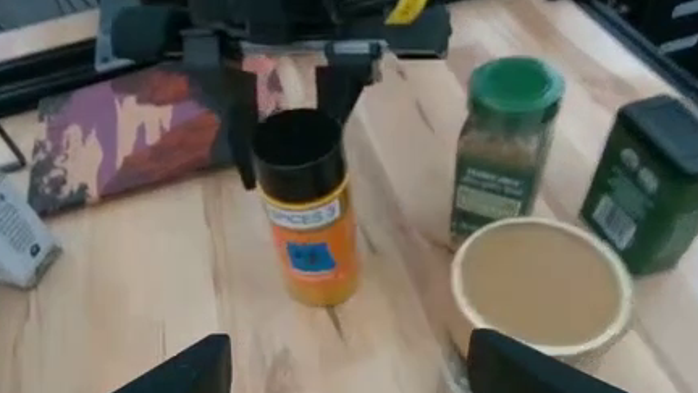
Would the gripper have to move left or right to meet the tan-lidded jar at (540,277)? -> right
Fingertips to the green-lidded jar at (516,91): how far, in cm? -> 19.2 centimeters
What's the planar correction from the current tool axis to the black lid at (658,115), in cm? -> right: 16.2 centimeters, then up: 3.7 centimeters
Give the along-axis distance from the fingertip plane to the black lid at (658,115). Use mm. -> 172 millimeters
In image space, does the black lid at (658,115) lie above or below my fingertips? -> above
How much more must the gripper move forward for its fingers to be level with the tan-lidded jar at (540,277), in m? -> 0.077 meters
